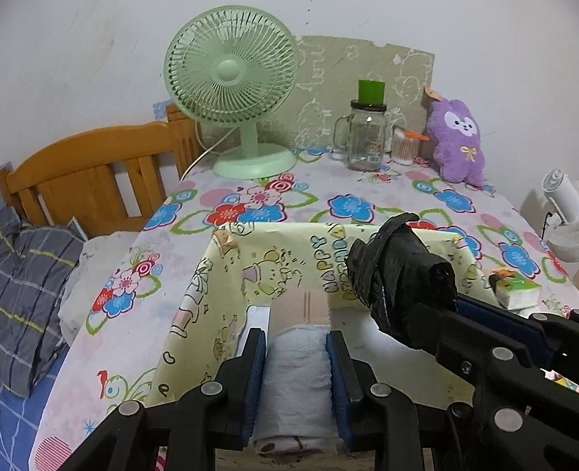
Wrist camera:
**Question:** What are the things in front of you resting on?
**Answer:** They are on a table with a colourful flower pattern.

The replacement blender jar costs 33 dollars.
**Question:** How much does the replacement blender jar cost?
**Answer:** 33 dollars

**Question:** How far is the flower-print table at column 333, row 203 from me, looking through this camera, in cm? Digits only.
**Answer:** 43.4

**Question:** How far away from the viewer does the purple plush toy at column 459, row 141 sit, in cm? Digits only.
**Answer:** 49.9

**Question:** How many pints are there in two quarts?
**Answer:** Four pints

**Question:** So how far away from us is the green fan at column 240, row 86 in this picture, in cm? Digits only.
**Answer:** 38.0

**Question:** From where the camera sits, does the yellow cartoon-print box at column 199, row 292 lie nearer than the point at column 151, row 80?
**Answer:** yes

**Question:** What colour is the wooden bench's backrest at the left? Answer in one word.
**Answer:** Brown

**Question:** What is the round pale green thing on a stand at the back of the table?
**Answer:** A desk fan

